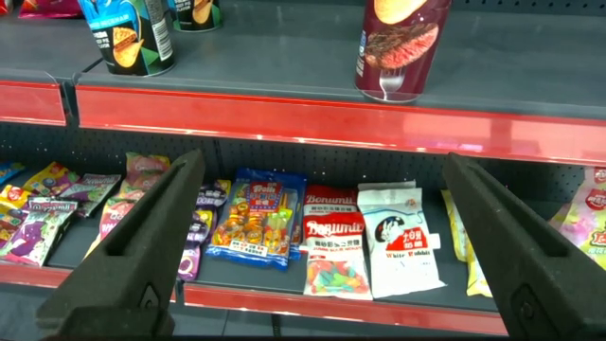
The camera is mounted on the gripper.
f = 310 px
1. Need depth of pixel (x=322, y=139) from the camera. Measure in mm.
289 millimeters.
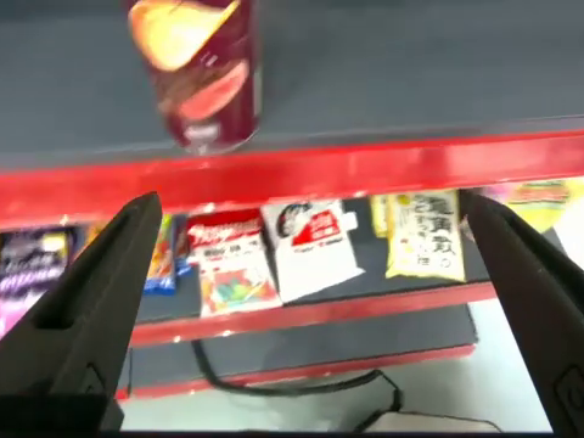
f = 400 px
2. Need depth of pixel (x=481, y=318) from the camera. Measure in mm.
1159 millimeters.
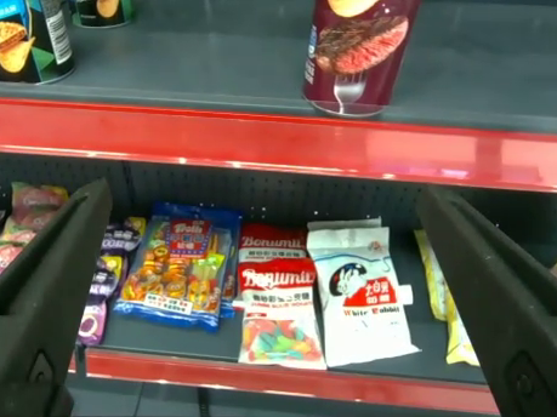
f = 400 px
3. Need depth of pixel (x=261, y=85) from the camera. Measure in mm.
310 millimeters.
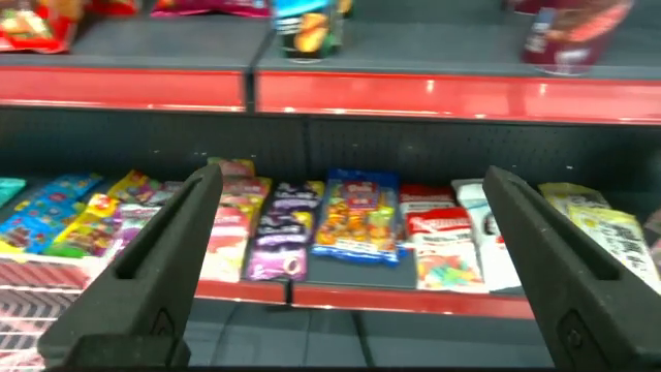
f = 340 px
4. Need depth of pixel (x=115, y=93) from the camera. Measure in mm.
356 millimeters.
